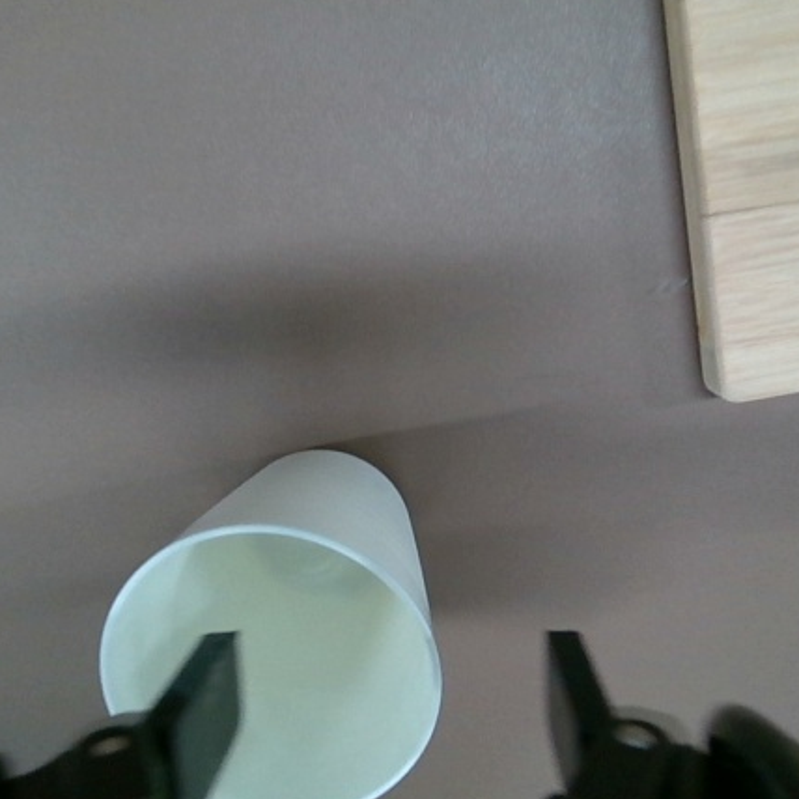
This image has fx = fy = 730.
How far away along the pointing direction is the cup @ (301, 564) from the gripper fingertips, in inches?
3.0 in or so.
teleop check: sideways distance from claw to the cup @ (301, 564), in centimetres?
It's 3.3 cm to the left.
